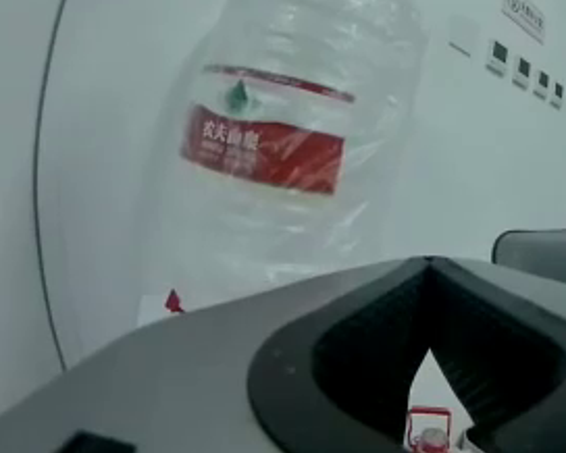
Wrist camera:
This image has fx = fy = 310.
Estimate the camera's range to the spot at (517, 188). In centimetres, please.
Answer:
Roughly 76.2 centimetres.
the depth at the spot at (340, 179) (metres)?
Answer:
Its depth is about 0.301 metres.
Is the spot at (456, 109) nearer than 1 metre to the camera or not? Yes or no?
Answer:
Yes.
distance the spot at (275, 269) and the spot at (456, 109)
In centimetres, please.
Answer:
Roughly 56.5 centimetres in a straight line.
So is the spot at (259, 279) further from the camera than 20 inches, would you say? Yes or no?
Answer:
No.
